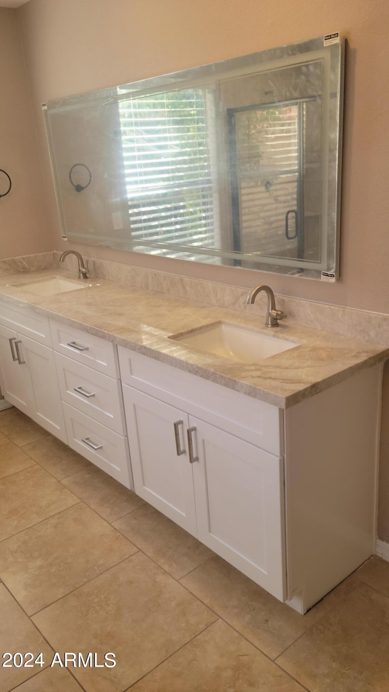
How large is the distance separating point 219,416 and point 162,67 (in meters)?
1.56

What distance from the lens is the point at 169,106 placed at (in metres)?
2.35

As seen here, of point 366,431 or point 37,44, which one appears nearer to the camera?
point 366,431

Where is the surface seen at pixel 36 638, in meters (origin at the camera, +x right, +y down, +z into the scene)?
(-0.53, 0.98, 1.83)

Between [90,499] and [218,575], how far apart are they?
2.61 feet

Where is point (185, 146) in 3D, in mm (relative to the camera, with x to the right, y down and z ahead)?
(-40, -850, 2334)

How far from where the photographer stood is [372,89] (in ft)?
5.33

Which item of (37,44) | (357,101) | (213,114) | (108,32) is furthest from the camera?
(37,44)

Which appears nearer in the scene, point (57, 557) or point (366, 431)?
point (366, 431)

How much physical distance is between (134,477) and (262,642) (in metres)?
0.86

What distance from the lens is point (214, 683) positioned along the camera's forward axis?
163 cm

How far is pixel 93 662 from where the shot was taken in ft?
5.70

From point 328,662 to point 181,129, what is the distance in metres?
2.05

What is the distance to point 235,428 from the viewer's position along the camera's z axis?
1.70 m

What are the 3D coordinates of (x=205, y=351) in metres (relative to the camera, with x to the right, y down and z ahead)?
(0.04, 0.02, 1.85)

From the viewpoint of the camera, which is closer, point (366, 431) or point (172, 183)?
point (366, 431)

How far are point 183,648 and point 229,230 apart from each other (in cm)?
153

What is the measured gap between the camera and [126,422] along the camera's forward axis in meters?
2.29

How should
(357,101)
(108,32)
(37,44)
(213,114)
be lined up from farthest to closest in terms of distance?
(37,44), (108,32), (213,114), (357,101)

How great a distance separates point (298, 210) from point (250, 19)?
686 mm

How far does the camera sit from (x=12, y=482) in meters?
2.76

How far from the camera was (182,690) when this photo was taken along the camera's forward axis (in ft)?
5.29

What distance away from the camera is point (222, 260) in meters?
2.31
